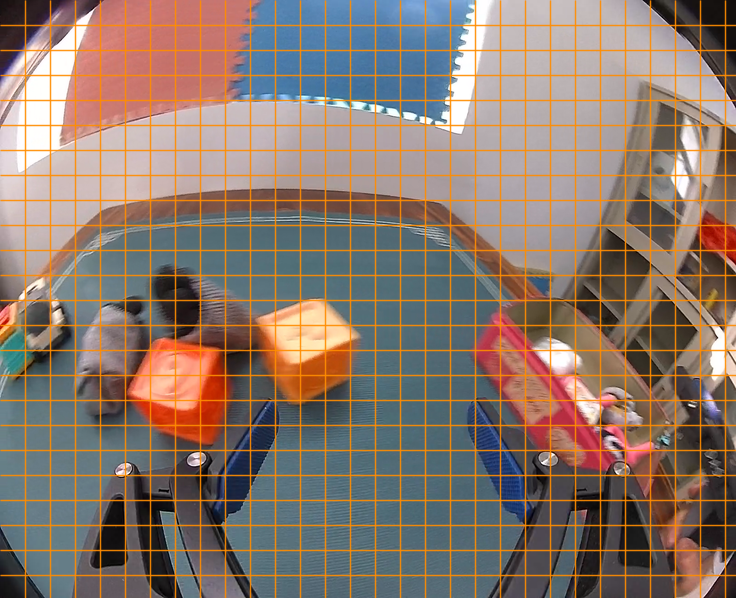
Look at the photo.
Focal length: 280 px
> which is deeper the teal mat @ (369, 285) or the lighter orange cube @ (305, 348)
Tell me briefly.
The teal mat is more distant.
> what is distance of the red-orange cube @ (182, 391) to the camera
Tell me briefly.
5.7 inches or so.
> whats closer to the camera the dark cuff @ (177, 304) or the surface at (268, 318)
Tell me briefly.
That's the dark cuff @ (177, 304).
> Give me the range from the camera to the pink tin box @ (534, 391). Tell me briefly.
8.8 inches.
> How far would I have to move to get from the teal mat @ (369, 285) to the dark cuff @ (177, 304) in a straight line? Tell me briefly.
Looks like 9.5 inches.
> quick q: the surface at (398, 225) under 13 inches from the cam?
No.
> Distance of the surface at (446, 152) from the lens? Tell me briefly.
26.1 inches.
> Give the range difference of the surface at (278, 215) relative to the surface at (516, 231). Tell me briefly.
Close to -16.7 inches.
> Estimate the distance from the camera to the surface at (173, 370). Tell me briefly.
It's about 6.0 inches away.
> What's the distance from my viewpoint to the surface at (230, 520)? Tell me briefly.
5.3 inches from the camera.
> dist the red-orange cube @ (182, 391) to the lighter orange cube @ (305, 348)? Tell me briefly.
About 3.6 inches, straight-line.
